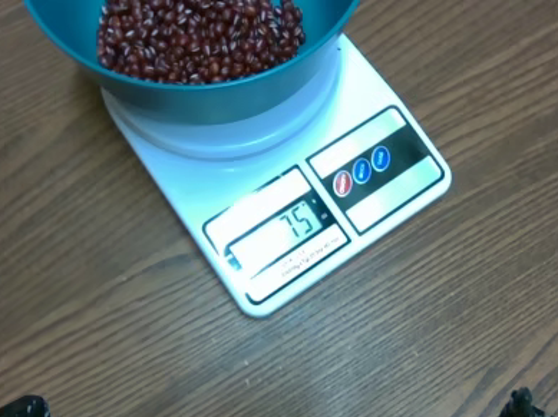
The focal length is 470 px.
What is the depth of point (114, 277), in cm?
27.7
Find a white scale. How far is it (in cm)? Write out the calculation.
Location: (290, 184)
Edge pixels: (176, 210), (378, 75)
Size in the image = sqrt((378 - 176)^2 + (210 - 75)^2) = 243 px
Actual size: about 15.0 cm
Distance from the camera = focal length * actual size / size in the image = 470 * 15.0 / 243 = 29.0 cm
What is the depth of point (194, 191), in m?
0.267
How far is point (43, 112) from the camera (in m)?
0.303
